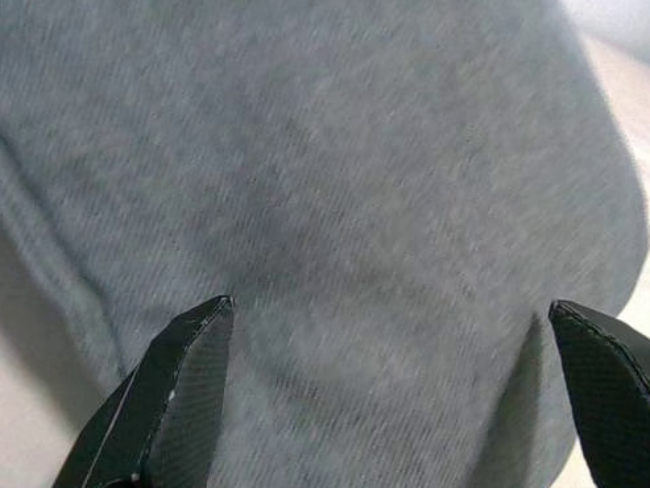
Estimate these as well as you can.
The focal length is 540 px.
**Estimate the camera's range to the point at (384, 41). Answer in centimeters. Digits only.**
11.6

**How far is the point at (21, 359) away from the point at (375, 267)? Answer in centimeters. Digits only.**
9.2

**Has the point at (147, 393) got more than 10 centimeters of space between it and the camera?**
Nope.

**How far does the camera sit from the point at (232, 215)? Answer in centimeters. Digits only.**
11.3

